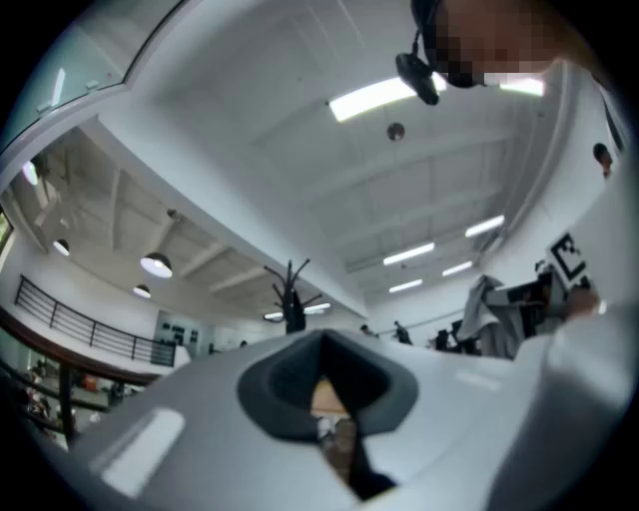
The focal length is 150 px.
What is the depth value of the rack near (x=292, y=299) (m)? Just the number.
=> 0.85
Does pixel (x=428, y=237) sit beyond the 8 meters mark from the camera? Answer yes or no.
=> No
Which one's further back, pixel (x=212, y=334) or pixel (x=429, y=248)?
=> pixel (x=212, y=334)
